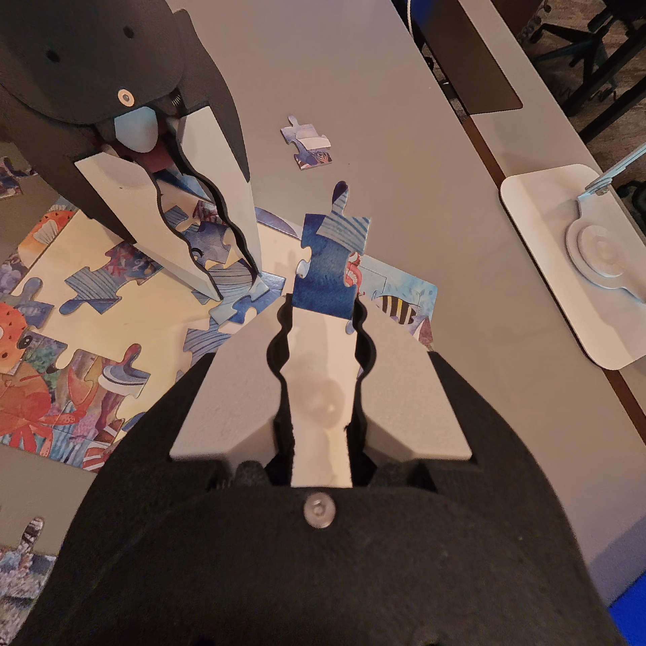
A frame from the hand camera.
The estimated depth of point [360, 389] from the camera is 80 mm.
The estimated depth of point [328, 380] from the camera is 206 mm.
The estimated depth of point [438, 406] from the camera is 74 mm.
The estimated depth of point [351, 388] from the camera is 208 mm.
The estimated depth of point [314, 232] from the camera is 132 mm.
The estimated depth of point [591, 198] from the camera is 319 mm.
